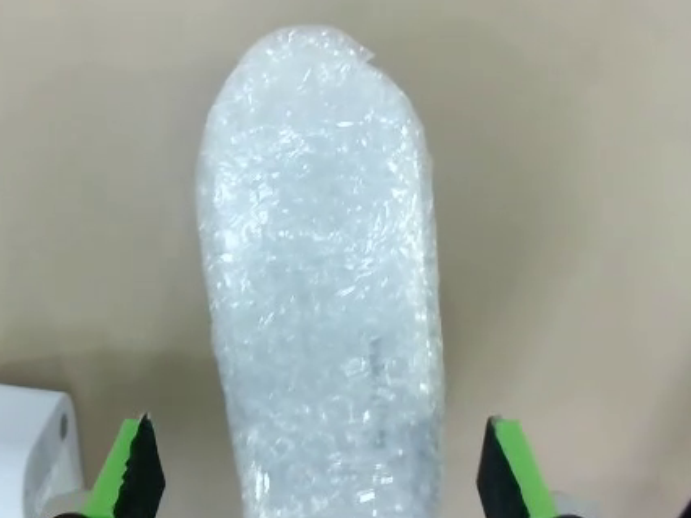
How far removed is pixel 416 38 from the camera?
196 millimetres

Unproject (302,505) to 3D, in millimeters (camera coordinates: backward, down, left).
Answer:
(-142, 63, 10)

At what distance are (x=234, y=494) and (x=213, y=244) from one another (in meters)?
0.141

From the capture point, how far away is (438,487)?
0.150 metres

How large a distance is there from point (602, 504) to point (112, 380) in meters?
0.234

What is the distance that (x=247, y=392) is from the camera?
136mm

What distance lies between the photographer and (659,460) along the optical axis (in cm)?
25.5

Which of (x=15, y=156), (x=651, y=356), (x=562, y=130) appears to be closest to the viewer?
(x=15, y=156)

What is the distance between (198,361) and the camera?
0.213 m

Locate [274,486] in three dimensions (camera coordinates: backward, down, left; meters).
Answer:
(-0.140, 0.057, 0.017)

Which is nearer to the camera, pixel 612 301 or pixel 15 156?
pixel 15 156

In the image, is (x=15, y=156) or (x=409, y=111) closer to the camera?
(x=409, y=111)

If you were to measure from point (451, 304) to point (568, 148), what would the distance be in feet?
0.245

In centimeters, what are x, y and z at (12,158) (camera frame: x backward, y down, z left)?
(-18.7, -3.7, 11.9)

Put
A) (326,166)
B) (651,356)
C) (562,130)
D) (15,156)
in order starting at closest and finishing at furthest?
(326,166) < (15,156) < (562,130) < (651,356)

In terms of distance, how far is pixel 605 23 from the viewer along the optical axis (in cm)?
20.3

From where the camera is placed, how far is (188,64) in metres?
0.188

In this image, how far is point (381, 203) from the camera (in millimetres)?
127

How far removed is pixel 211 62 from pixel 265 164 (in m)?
0.085

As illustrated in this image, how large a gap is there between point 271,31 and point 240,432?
13.0cm

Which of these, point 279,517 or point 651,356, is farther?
point 651,356

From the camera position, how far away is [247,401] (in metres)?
0.136

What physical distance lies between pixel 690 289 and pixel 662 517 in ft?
0.424
